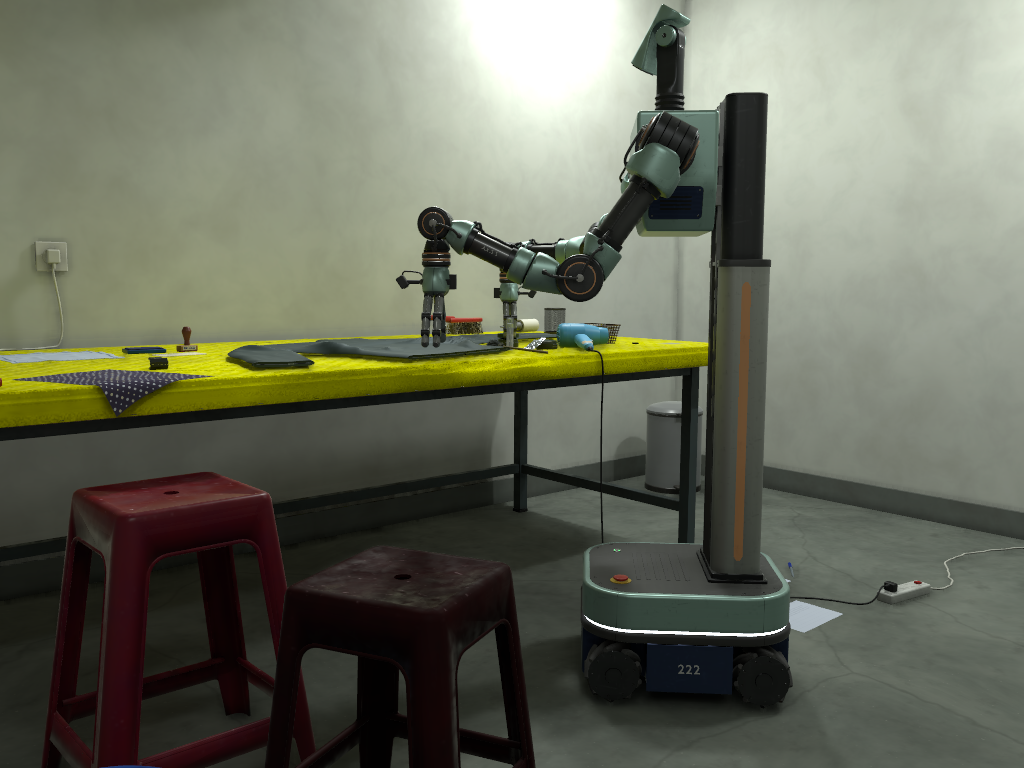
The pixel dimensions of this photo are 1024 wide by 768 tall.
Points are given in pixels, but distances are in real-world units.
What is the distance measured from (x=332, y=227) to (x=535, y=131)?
1.043m

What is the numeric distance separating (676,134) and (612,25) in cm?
248.6

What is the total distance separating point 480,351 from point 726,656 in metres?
0.991

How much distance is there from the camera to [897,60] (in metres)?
3.600

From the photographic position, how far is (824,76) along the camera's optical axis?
3.837 metres

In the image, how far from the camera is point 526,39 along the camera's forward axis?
12.293 feet

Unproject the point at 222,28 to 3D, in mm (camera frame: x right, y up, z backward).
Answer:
(-915, 1123, -2938)

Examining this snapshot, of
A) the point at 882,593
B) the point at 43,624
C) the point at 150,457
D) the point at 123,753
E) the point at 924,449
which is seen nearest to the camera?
the point at 123,753

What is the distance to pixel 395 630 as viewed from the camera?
131.2 cm

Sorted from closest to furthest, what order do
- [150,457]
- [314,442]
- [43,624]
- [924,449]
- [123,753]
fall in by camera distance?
1. [123,753]
2. [43,624]
3. [150,457]
4. [314,442]
5. [924,449]

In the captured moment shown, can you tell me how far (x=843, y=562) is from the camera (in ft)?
10.094

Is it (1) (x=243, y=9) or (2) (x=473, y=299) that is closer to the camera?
(1) (x=243, y=9)

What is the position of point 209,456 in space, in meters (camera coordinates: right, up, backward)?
(-0.987, -0.237, -3.035)

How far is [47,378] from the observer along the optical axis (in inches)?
72.75

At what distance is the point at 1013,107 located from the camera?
3295mm

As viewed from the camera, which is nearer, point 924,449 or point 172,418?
point 172,418

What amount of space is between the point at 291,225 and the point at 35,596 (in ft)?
4.570

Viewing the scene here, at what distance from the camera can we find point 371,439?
11.270 feet

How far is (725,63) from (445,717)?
3.632 meters

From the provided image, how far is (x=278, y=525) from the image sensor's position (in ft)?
10.524

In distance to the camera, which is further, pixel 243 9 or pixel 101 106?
pixel 243 9

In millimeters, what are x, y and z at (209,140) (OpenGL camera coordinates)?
(-957, 771, -2943)

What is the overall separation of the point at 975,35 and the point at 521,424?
7.207 ft
